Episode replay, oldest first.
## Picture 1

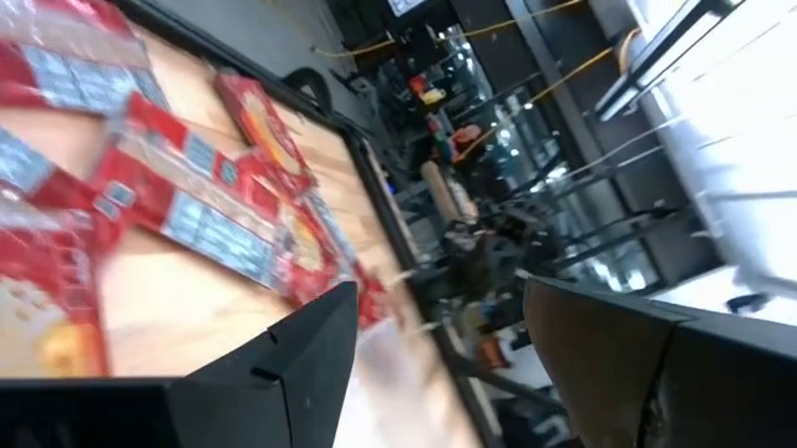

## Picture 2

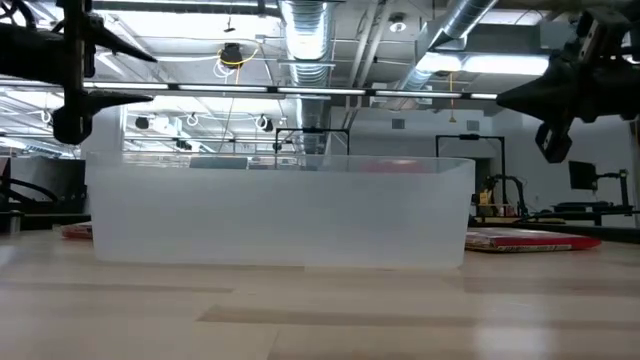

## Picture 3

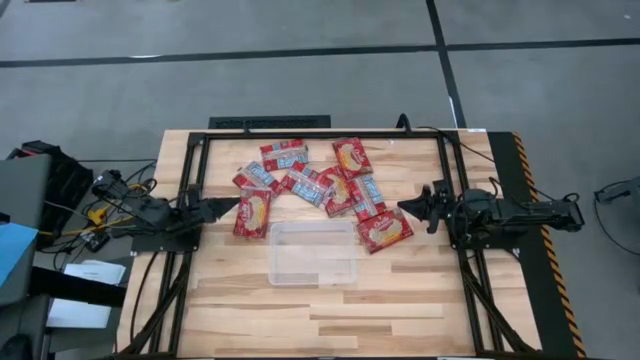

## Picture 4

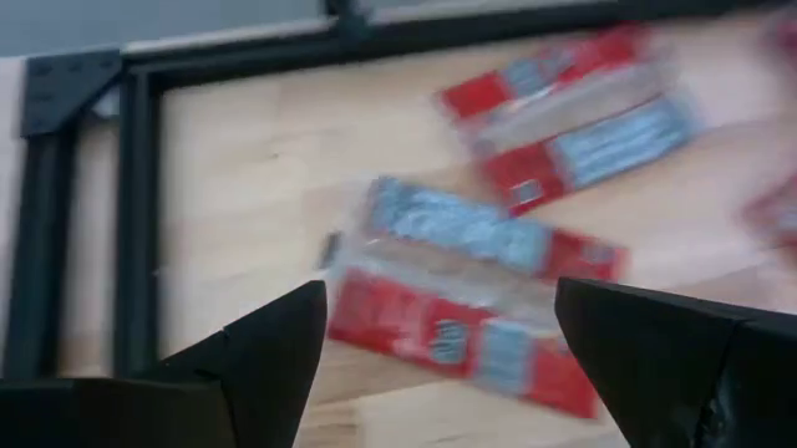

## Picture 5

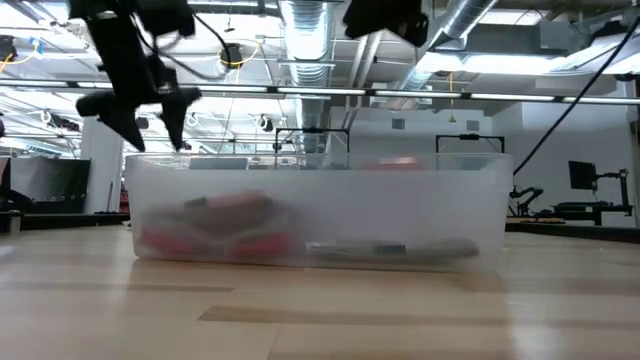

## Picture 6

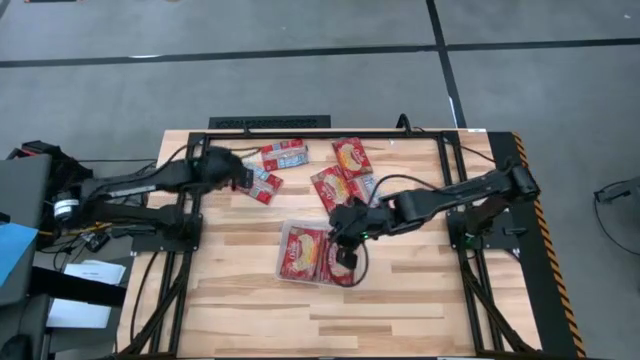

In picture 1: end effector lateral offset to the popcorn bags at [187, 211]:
Left: 18 cm
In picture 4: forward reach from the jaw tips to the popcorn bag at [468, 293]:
14 cm
